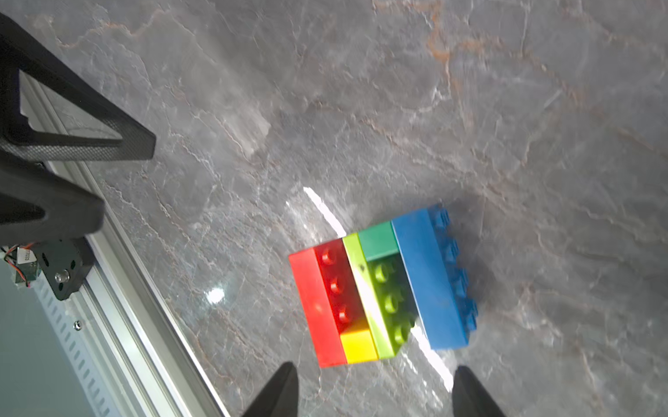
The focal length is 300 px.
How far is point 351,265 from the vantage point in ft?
0.506

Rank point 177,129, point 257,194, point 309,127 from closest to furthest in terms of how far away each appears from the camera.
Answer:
point 309,127, point 257,194, point 177,129

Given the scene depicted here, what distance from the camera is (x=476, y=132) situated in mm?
152

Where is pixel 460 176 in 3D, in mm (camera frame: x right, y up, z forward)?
(70, 16, 157)

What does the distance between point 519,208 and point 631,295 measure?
0.203 feet

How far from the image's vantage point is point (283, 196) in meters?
0.214

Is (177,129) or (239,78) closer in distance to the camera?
(239,78)

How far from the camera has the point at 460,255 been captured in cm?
15.9

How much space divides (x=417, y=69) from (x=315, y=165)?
0.272ft

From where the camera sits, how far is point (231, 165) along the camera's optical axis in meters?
0.235

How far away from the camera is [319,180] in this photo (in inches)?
7.87

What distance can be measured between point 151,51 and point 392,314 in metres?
0.277

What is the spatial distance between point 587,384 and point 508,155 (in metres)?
0.115

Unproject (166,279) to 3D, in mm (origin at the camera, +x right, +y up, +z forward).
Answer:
(-145, -58, 280)

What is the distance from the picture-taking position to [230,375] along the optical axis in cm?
25.0

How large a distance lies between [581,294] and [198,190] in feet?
0.868

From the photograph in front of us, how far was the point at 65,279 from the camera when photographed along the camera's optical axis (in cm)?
33.0

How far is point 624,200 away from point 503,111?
0.222 feet

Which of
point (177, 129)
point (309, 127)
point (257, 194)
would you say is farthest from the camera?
point (177, 129)

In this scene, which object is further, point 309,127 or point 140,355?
point 140,355

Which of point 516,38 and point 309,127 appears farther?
point 309,127

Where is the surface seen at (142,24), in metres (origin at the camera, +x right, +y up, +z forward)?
(-0.158, 0.143, 0.273)

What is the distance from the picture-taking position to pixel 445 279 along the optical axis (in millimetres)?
131
